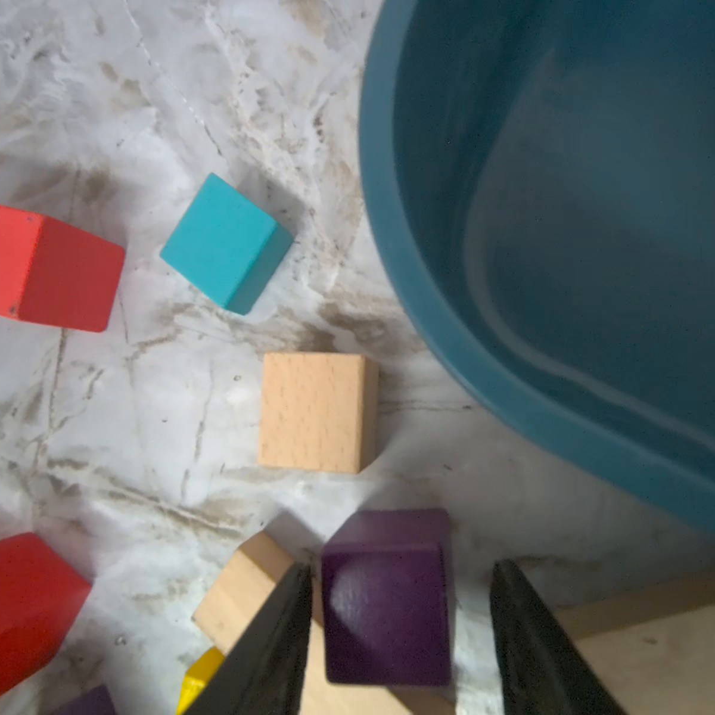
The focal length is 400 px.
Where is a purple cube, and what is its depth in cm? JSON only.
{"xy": [385, 559], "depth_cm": 8.5}
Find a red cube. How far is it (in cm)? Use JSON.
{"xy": [8, 261], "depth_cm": 11.6}
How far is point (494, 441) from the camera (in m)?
0.118
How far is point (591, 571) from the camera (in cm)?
11.1
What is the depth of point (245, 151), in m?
0.140
